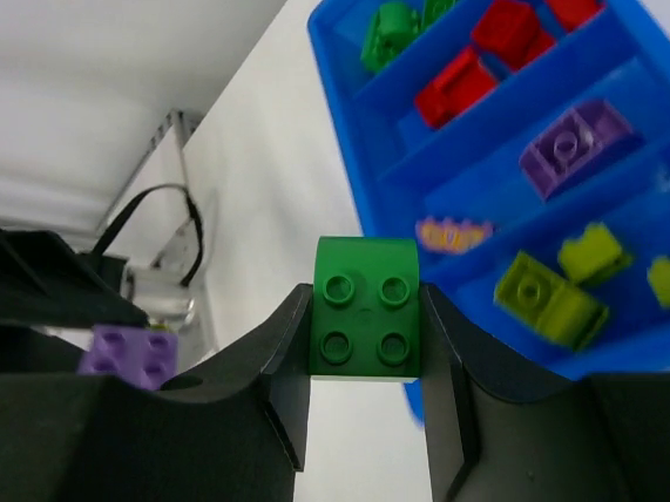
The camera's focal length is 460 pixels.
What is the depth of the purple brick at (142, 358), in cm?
16.6
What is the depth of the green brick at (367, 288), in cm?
14.7
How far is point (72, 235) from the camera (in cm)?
86.5
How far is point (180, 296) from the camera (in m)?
0.588
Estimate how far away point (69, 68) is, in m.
0.673
